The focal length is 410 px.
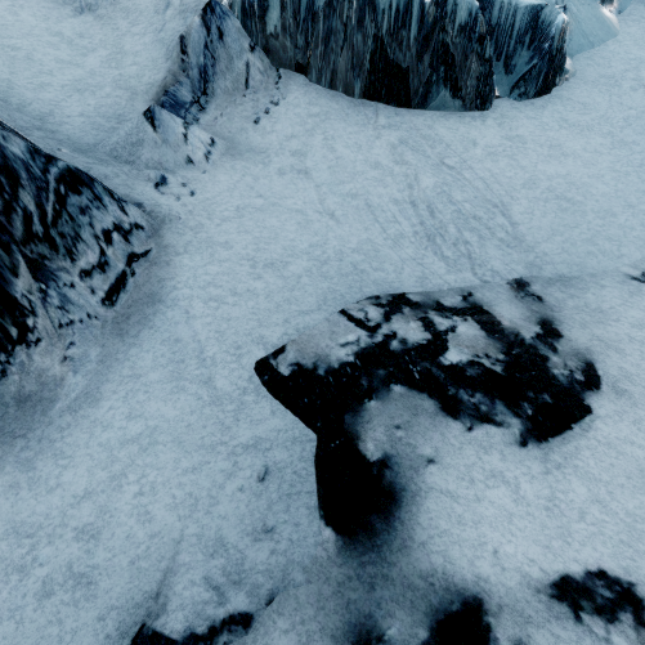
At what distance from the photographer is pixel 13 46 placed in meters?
4.86

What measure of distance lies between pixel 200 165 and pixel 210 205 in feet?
2.10

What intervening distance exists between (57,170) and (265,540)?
325 centimetres

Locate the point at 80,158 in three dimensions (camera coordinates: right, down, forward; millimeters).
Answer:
(-2398, -1622, 4101)

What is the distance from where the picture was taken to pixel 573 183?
5.08 meters

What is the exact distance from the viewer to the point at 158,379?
3.34 metres

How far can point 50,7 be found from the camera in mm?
5364

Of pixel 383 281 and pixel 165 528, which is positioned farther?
pixel 383 281

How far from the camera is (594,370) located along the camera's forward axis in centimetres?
350

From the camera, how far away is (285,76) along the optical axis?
5.32m

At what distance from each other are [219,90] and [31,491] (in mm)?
4678

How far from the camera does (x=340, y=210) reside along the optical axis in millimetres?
4516

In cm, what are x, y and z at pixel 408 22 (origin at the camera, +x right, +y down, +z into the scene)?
(100, -346, 472)

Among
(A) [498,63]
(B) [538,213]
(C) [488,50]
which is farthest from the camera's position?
(A) [498,63]

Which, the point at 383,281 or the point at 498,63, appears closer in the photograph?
the point at 383,281

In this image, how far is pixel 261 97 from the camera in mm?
5178

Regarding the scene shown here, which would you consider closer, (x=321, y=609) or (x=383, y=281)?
(x=321, y=609)

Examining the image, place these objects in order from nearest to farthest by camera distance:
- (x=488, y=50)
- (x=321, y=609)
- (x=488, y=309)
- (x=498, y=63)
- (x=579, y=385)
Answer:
1. (x=321, y=609)
2. (x=579, y=385)
3. (x=488, y=309)
4. (x=488, y=50)
5. (x=498, y=63)

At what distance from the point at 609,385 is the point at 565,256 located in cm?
169

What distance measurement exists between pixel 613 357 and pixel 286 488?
9.91 feet

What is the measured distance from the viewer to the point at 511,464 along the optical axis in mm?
2905

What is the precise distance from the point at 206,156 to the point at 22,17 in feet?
10.5

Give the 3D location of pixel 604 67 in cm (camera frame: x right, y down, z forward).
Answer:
(455, -411, 656)
